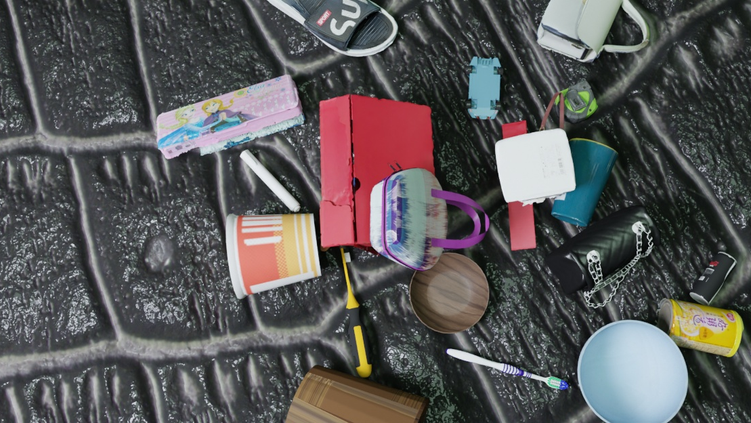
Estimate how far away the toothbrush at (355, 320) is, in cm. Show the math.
Edges: (340, 248), (366, 377)
Actual size across the line of sight ≈ 20.0 cm
Size in the image = √((366 − 340)² + (377 − 248)²) = 132 px
Focal length ≈ 620 px
Distance = focal length × actual size / size in the image = 620 × 20.0 / 132 = 93.9 cm
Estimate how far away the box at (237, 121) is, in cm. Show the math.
Edges: (157, 143), (299, 98)
Actual size across the line of sight ≈ 24.2 cm
Size in the image = √((299 − 157)² + (143 − 98)²) = 149 px
Distance = focal length × actual size / size in the image = 620 × 24.2 / 149 = 100.7 cm
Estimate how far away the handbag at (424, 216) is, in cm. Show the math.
Edges: (369, 219), (489, 219)
Actual size across the line of sight ≈ 16.4 cm
Size in the image = 489 − 369 = 120 px
Distance = focal length × actual size / size in the image = 620 × 16.4 / 120 = 84.7 cm
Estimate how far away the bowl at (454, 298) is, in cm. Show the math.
Edges: (449, 252), (449, 333)
Actual size across the line of sight ≈ 12.3 cm
Size in the image = 333 − 252 = 81 px
Distance = focal length × actual size / size in the image = 620 × 12.3 / 81 = 94.1 cm
